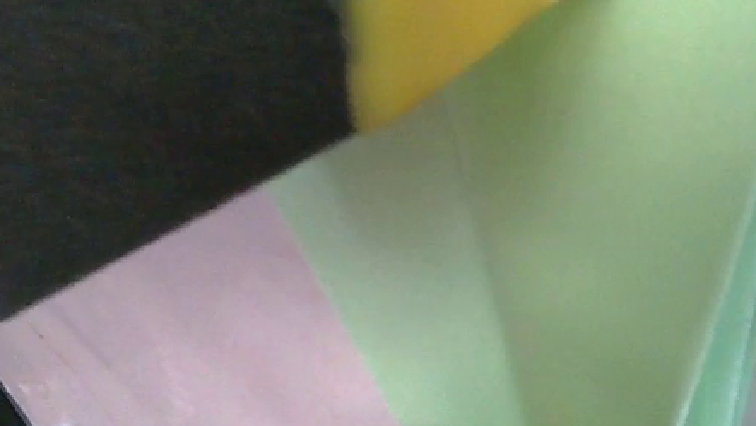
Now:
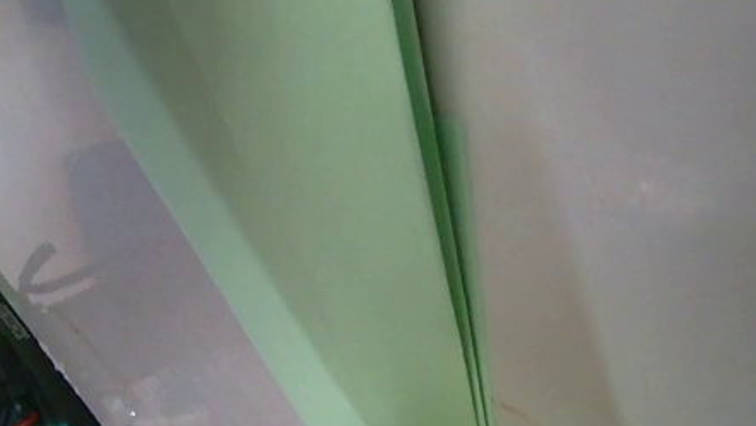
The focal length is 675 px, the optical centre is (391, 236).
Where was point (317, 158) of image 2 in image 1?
[505, 320]
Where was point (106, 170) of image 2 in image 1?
hidden
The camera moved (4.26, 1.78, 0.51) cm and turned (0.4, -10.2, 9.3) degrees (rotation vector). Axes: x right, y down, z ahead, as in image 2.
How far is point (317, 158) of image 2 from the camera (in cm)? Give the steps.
In image 1: (505, 320)
Lens distortion: small
Without the rotation = (505, 320) rotated by (-0.4, 10.2, -9.3) degrees = (647, 298)
Shift in x = 647 - 317 = 330 px
Pixels from centre = 647 - 391 = 256 px
Depth = (focal length × move right - pixels from centre × move ahead) / shift = (675 × 4.26 - 256 × 0.51) / 330 = (2875.5 - 130.56) / 330 = 2744.94 / 330 = 8.3 cm
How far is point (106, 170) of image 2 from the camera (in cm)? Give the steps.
In image 1: hidden, so can't triangulate
Depth by eye ≈ 15.0 cm
